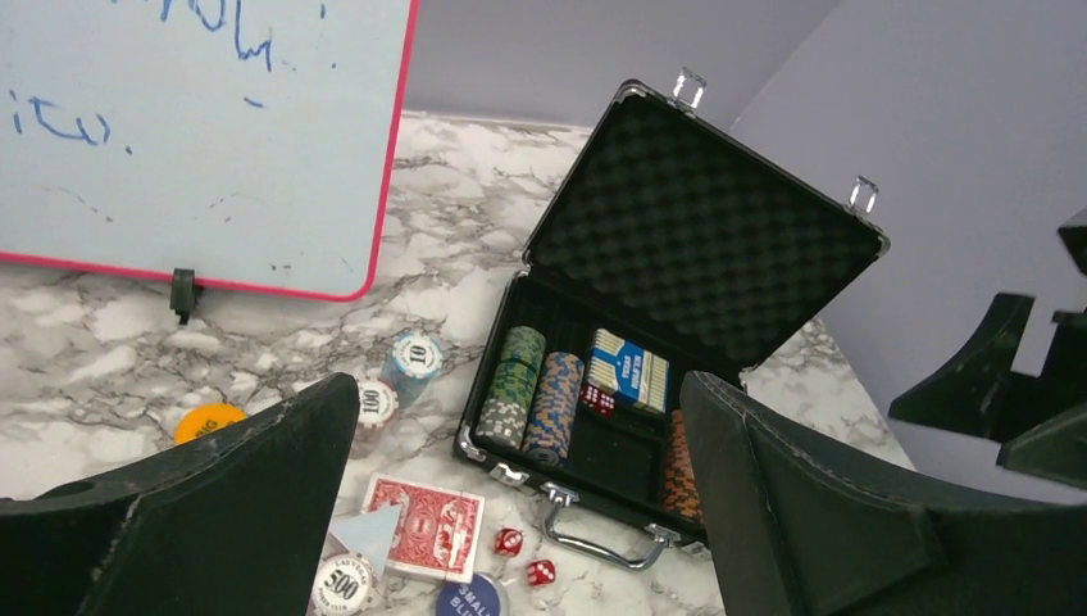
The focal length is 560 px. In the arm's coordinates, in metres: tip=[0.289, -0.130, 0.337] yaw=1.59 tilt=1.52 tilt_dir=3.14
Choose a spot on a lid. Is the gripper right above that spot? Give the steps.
Lid: pixel (685, 234)
Going straight down, the gripper lands at: (350, 577)
Gap right in the picture ≈ 0.242 m
Gap up in the picture ≈ 0.318 m
Picture right, in the arm's axes = (cos(yaw), sin(yaw)) = (cos(1.59), sin(1.59)) = (-0.019, 1.000)
Picture up, in the arm's axes = (-sin(yaw), cos(yaw)) = (-1.000, -0.019)
Move = gap right × picture right + gap up × picture up = 0.242 × (-0.019, 1.000) + 0.318 × (-1.000, -0.019) = (-0.323, 0.236) m
Target = tip + move = (0.289, -0.130) + (-0.323, 0.236) = (-0.034, 0.106) m
Distance to move = √((-0.323)² + 0.236²) = 0.400 m
Lined up (within 0.02 m)? 0.400 ≥ 0.02, so no
